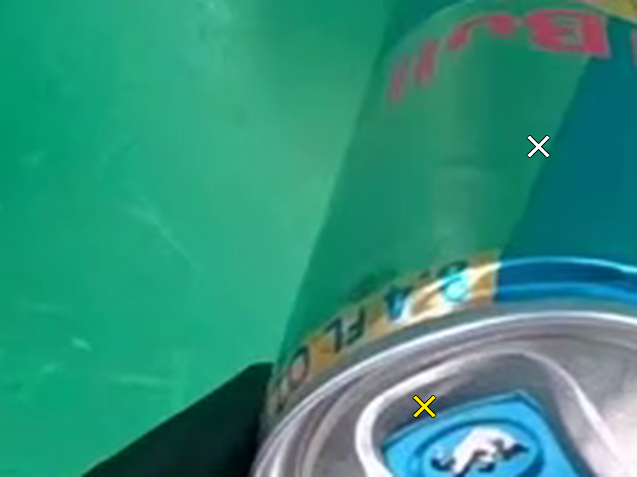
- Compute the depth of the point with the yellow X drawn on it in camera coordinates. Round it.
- Maybe 8 centimeters.
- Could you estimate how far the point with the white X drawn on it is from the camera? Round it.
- It's 9 centimeters away.
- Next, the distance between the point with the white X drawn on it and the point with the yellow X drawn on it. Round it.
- The distance is about 3 centimeters.
